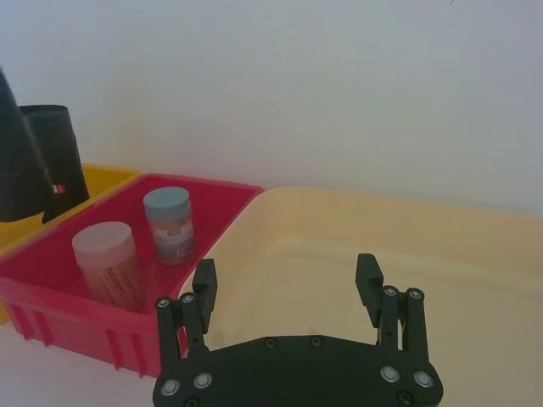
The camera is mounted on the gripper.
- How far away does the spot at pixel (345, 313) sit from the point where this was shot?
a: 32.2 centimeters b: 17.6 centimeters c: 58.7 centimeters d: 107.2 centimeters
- a: 32.2 centimeters
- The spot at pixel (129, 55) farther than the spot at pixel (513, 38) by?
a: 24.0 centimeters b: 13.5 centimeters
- b: 13.5 centimeters
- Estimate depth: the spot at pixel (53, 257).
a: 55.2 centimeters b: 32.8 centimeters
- b: 32.8 centimeters
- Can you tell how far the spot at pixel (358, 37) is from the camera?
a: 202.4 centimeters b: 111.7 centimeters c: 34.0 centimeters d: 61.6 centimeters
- c: 34.0 centimeters
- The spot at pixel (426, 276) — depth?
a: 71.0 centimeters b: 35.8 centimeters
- b: 35.8 centimeters
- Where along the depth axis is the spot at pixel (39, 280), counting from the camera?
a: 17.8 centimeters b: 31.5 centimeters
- b: 31.5 centimeters
